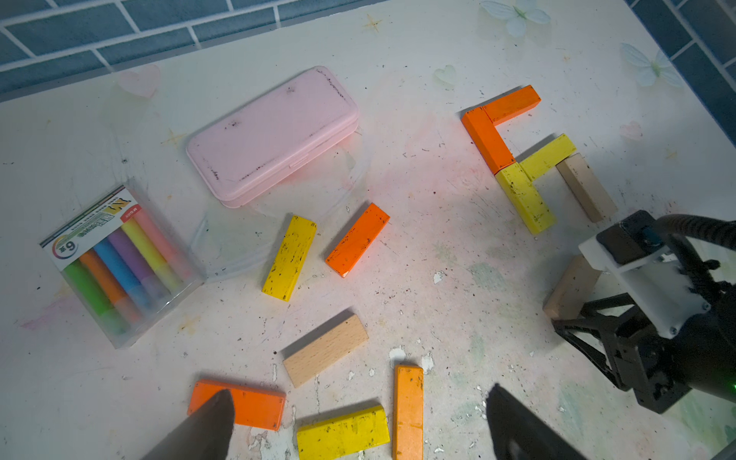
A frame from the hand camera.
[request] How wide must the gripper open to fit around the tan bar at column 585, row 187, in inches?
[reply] Probably around 1.4 in.
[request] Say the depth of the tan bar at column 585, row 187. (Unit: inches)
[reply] The depth is 13.6 in.
